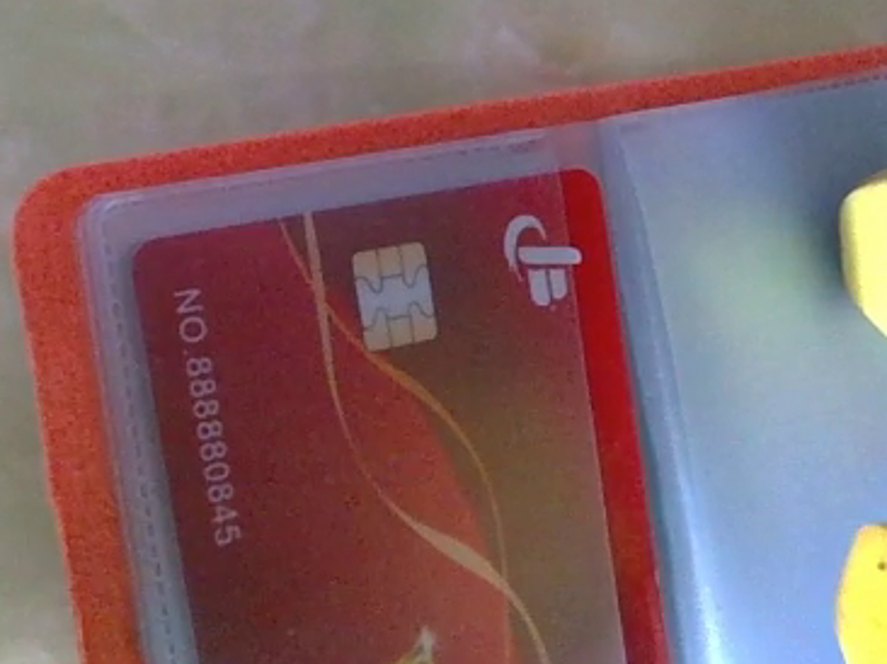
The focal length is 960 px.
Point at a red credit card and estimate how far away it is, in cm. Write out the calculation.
Pixel: (372, 403)
Edge pixels: (177, 527), (599, 483)
Span in the image = sqrt((599 - 177)**2 + (527 - 483)**2) = 424 px
True span ~ 5.2 cm
Distance = focal length * true span / span in the image = 960 * 5.2 / 424 = 11.8 cm
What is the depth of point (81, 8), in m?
0.115
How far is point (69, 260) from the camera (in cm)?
10.7
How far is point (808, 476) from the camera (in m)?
0.121
